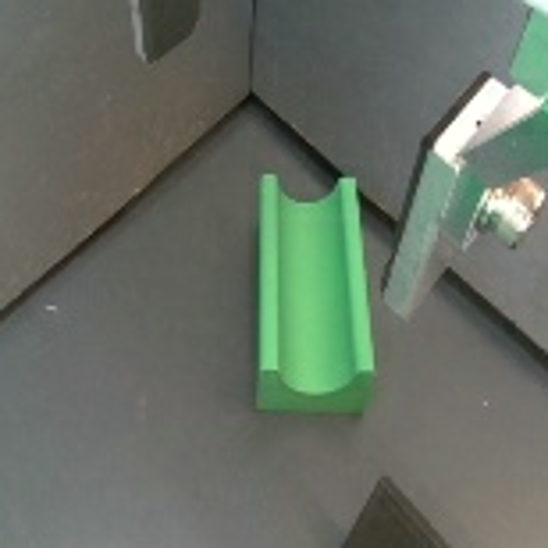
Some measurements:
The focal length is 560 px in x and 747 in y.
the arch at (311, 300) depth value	322 mm.
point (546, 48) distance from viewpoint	96 mm.
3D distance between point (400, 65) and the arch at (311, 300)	131 mm.
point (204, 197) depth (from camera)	374 mm.
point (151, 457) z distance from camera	294 mm.
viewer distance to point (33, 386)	307 mm.
